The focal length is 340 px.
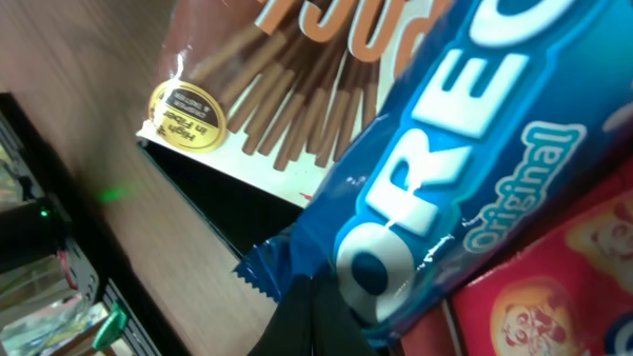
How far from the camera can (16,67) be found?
0.40 metres

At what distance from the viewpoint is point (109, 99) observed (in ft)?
0.97

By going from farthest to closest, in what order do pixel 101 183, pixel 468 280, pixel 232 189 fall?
pixel 101 183 → pixel 232 189 → pixel 468 280

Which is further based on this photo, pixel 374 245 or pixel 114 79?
pixel 114 79

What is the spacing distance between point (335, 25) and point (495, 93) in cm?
4.7

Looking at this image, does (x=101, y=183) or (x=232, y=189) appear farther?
(x=101, y=183)

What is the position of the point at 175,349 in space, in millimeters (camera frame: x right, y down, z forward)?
(-140, 170, 335)

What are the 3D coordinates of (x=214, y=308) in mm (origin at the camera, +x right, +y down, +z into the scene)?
(-86, 109, 285)

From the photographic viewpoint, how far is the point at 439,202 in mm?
72

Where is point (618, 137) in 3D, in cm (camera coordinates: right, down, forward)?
(5.5, -0.7, 6.3)

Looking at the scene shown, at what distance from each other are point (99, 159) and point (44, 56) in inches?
5.15

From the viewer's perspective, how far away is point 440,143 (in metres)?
0.07

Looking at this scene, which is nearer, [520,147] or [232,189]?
[520,147]

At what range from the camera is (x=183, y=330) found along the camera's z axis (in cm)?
32.6

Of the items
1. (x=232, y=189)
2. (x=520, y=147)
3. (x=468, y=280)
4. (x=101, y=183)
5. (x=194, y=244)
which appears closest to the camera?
(x=520, y=147)

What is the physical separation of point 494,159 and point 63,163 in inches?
18.37

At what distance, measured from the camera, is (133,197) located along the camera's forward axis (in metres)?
0.32

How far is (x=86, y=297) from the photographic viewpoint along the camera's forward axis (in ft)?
1.20

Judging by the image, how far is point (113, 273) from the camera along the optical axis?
1.153 feet

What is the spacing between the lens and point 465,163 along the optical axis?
0.07 metres

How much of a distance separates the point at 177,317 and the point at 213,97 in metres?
0.29

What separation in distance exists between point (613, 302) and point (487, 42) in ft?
0.18

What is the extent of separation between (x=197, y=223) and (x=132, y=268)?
14.7 centimetres
